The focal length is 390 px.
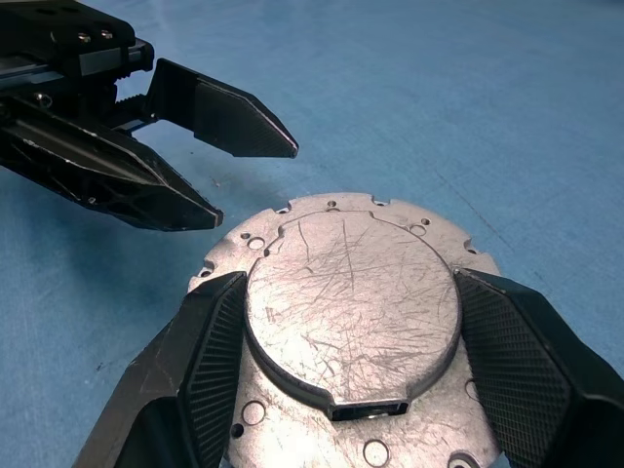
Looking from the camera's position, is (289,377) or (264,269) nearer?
(289,377)

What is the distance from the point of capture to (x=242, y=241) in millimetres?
116

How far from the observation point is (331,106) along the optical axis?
271mm

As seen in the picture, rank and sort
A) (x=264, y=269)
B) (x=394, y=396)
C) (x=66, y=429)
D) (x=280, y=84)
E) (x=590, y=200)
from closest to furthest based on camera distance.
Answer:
1. (x=394, y=396)
2. (x=264, y=269)
3. (x=66, y=429)
4. (x=590, y=200)
5. (x=280, y=84)

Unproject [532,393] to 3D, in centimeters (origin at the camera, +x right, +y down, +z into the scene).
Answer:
(4.0, 2.8, 6.8)

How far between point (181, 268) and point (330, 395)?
0.113 metres

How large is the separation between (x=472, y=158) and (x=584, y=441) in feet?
0.628

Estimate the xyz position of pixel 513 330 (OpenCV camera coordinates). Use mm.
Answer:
(40, 19, 75)

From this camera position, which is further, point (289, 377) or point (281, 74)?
point (281, 74)

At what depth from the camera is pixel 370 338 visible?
88 millimetres

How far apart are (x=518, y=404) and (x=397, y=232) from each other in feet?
0.172

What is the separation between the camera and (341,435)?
0.261 feet

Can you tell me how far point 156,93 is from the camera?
16.9 cm

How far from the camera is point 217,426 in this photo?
75 millimetres

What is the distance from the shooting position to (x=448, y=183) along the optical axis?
215 mm

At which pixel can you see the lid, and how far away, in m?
[352,322], 0.091 m

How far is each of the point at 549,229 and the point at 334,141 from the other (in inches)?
5.09

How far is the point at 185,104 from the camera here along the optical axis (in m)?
0.169
